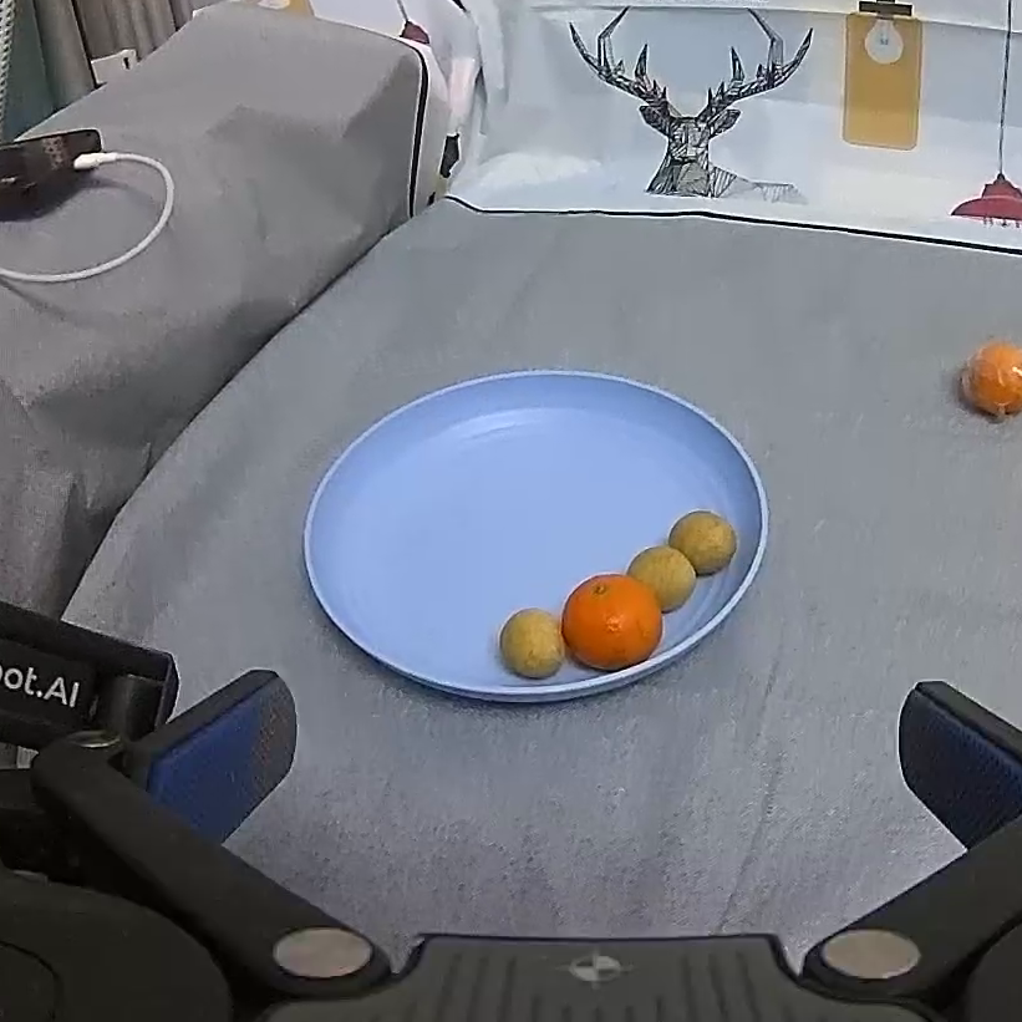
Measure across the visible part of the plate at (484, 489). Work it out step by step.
Physical span ≈ 19.8 cm
Edges: (304, 538), (768, 538)
Apparent span = 768 - 304 = 464 px
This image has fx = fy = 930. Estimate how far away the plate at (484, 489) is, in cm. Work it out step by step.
Distance from the camera = focal length · physical span / apparent span = 930 · 19.8 / 464 = 39.7 cm
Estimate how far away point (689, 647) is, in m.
0.339
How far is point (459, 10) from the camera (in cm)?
68.9
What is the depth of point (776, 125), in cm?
70.3
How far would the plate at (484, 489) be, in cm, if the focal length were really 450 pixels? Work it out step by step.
Distance from the camera = focal length · physical span / apparent span = 450 · 19.8 / 464 = 19.2 cm
